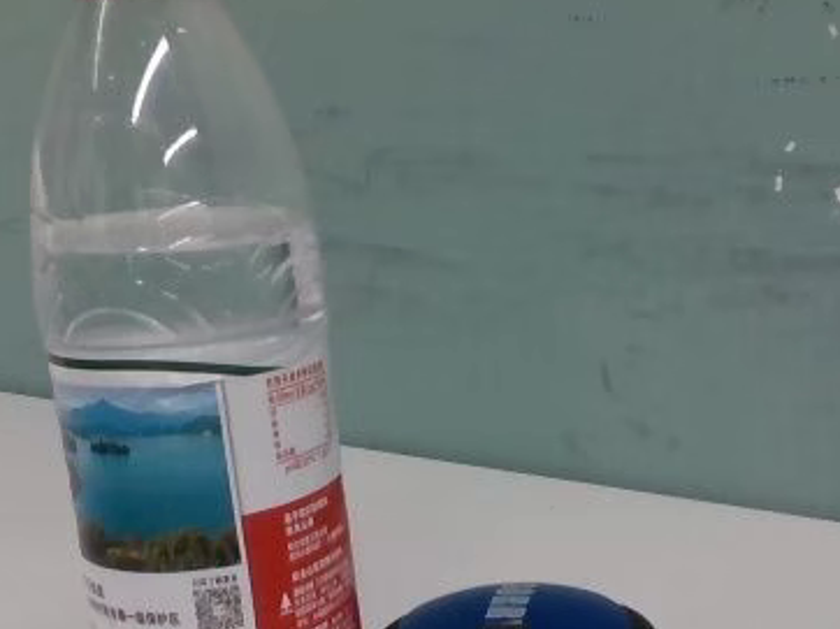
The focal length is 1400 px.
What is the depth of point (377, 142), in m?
0.638
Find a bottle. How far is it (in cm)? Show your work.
Location: (172, 237)
Edges: (55, 386), (327, 354)
Apparent size = sqrt((327 - 55)^2 + (386 - 354)^2) = 274 px
Physical size: about 5.9 cm
Distance from the camera = focal length * physical size / apparent size = 1400 * 5.9 / 274 = 30.1 cm
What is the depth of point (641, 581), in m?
0.496
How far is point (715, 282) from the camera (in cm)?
55.0
